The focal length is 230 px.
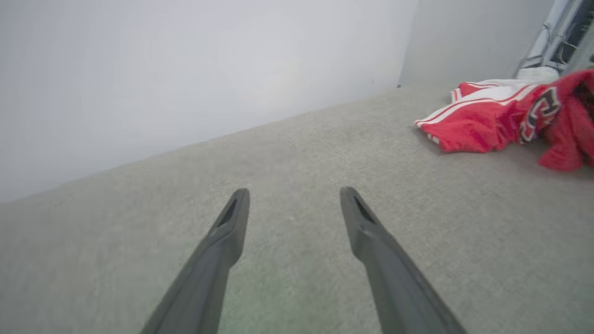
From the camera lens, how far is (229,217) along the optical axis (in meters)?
0.089

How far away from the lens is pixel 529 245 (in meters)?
0.158

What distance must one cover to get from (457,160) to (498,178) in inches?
1.50

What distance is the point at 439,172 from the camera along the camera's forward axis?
0.220 metres

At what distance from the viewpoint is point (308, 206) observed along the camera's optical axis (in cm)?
19.4

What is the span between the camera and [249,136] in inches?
11.80

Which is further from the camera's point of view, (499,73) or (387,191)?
(499,73)

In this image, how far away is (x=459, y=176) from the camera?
0.215 metres

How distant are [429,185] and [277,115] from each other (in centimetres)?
37.6

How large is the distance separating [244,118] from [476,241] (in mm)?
431

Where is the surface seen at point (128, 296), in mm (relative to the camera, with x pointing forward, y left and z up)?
(144, 108, -89)

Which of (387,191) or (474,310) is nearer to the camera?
(474,310)

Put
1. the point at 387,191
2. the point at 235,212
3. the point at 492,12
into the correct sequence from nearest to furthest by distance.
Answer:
1. the point at 235,212
2. the point at 387,191
3. the point at 492,12

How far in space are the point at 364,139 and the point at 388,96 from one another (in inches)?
5.89

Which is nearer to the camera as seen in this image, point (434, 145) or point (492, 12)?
point (434, 145)

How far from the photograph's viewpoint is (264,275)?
15.0 cm

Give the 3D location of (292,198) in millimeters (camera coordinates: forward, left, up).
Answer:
(202, 2, -35)

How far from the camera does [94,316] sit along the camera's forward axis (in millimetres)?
135

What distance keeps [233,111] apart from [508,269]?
17.79 inches

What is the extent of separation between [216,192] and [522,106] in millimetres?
332

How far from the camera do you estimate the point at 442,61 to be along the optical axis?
70.2cm

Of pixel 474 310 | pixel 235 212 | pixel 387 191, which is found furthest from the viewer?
pixel 387 191

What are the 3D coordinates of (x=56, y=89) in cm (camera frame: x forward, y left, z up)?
(31.6, 34.5, 10.1)
